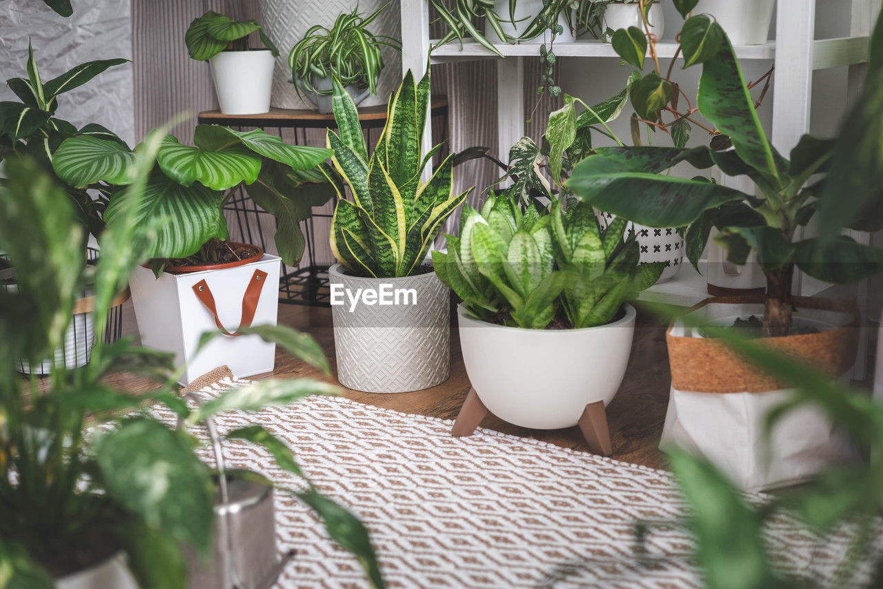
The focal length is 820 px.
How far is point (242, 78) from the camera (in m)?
1.97
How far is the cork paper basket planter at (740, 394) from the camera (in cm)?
118.9
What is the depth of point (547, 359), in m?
1.32
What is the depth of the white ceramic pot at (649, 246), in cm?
168.8
